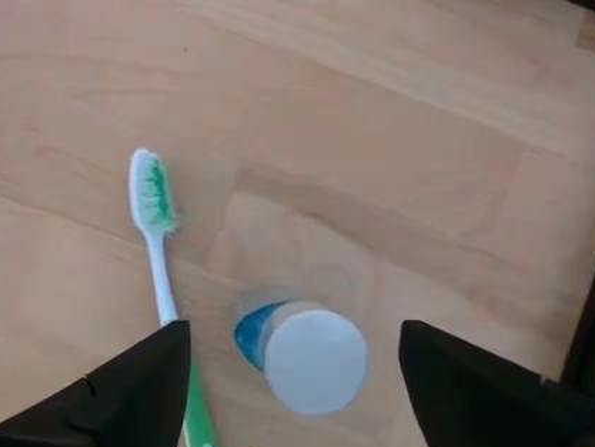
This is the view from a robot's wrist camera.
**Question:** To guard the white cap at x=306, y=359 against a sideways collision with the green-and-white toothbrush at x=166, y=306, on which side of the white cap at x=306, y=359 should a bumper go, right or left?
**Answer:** Left

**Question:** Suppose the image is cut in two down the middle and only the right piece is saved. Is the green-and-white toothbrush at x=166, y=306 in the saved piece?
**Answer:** No

